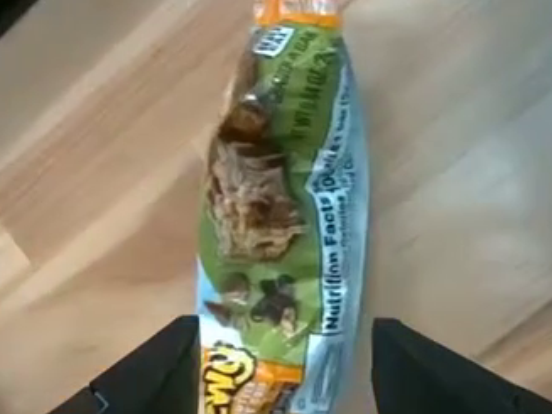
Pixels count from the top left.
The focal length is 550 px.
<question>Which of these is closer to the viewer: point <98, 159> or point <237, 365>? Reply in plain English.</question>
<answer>I'd say point <237, 365>.</answer>
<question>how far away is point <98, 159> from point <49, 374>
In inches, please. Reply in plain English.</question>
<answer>About 2.3 inches, straight-line.</answer>
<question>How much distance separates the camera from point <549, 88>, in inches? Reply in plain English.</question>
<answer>About 5.1 inches.</answer>
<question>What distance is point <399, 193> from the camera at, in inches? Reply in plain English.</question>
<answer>It's roughly 5.2 inches from the lens.</answer>
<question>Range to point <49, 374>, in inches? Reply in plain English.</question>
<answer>It's 5.5 inches away.</answer>
